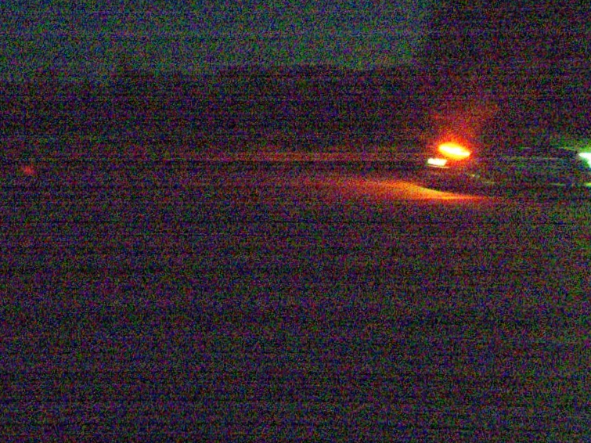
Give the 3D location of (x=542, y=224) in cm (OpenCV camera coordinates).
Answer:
(462, 2, 1560)

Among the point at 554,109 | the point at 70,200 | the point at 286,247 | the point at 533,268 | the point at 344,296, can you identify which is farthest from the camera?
the point at 554,109

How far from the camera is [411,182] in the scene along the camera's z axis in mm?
22668

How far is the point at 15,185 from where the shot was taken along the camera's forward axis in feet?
66.3

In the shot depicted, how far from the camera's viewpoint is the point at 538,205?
17.3 meters

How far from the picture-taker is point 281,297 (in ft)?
25.0

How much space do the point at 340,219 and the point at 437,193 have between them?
6.19 m

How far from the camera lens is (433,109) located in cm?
7827

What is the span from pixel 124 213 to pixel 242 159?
12422 mm

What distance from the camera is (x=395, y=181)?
23582 mm

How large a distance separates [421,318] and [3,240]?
7.01 metres

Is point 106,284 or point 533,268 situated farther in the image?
point 533,268

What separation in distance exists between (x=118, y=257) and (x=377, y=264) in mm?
3309

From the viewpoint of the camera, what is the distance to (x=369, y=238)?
13.3m

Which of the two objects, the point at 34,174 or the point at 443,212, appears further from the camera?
the point at 34,174

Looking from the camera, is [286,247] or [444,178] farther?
[444,178]

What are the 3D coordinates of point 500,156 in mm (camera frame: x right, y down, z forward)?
(5383, -1713, 21576)

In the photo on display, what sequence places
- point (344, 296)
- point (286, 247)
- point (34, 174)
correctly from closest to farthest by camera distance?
1. point (344, 296)
2. point (286, 247)
3. point (34, 174)

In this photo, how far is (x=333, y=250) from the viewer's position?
11301 millimetres

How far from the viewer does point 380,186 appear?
73.0ft

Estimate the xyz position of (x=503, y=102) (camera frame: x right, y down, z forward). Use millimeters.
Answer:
(13851, -7781, 54449)

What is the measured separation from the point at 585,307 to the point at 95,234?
27.2 ft

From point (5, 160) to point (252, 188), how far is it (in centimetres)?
977
